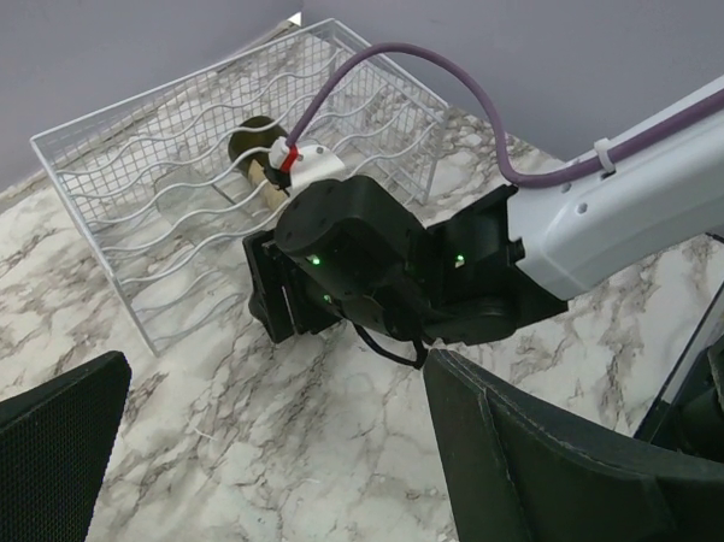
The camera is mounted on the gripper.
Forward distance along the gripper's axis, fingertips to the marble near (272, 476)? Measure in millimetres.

97 mm.

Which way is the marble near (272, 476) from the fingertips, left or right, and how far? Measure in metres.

Something like 0.018 m to the left.

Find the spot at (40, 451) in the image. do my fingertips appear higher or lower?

The fingertips are higher in the image.

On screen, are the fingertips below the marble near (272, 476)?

No.

